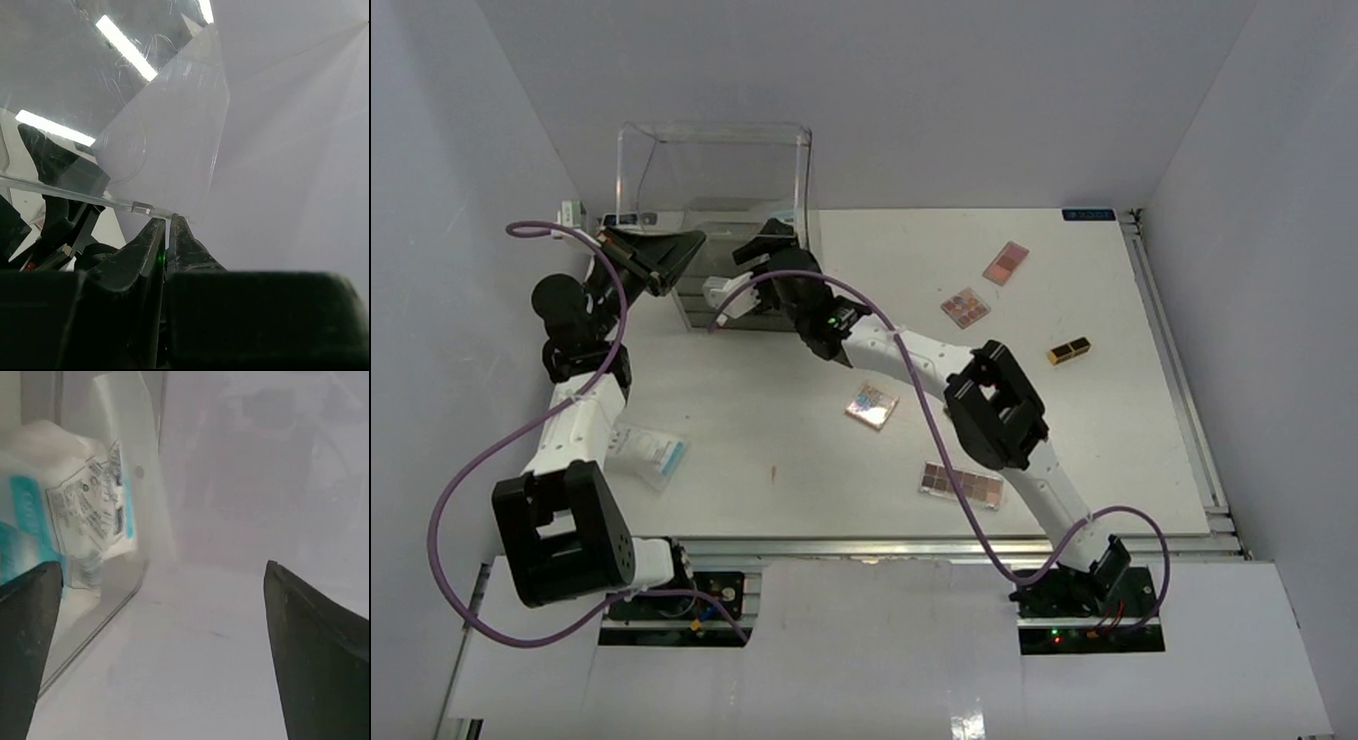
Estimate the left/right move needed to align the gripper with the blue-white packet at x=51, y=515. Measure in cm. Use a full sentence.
The left-right offset of the blue-white packet at x=51, y=515 with respect to the end effector is 4.0 centimetres left.
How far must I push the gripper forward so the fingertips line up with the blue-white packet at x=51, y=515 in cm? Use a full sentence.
To be level with the blue-white packet at x=51, y=515, the gripper must still advance 2.2 centimetres.
